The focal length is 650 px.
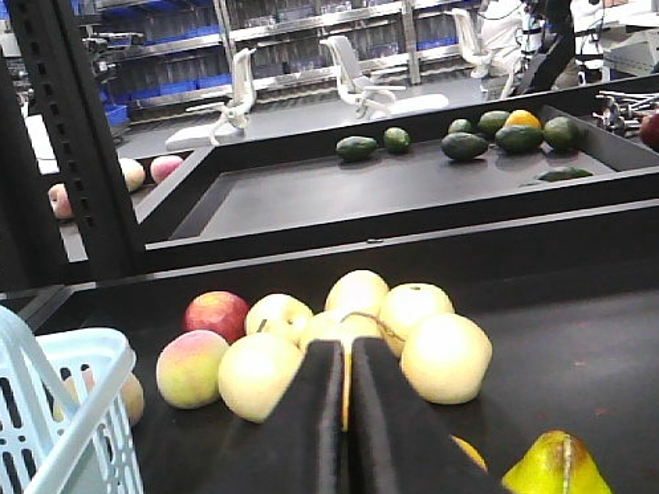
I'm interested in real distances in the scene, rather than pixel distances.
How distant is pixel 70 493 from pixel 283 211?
87.2 cm

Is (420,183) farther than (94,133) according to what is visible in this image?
Yes

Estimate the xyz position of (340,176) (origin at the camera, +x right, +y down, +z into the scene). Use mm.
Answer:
(22, -152, 1421)

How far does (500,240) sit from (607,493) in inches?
16.89

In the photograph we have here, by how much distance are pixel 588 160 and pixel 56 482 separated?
110.7cm

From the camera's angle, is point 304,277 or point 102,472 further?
point 304,277

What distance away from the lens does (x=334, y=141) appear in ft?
5.29

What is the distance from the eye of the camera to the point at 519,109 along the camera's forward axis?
154.5 cm

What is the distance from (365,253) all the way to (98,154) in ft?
1.23

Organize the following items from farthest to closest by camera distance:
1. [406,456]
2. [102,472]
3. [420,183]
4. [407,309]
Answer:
[420,183] > [407,309] > [102,472] > [406,456]

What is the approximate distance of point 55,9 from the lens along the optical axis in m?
0.80

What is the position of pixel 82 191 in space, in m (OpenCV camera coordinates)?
(-0.317, -0.072, 0.852)

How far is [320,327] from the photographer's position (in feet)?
2.14

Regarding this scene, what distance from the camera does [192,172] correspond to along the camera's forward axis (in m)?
1.43

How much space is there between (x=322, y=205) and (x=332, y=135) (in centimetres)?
42.2

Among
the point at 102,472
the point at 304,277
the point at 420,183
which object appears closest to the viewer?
the point at 102,472

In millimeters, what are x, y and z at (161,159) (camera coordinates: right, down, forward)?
(-410, -213, 1601)

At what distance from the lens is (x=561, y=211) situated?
905 millimetres

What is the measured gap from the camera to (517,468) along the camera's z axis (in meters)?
0.43

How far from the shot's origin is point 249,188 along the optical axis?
1.45 meters

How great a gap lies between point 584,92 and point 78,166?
3.910 feet

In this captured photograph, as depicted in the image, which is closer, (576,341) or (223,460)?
(223,460)

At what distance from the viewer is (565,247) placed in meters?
0.81
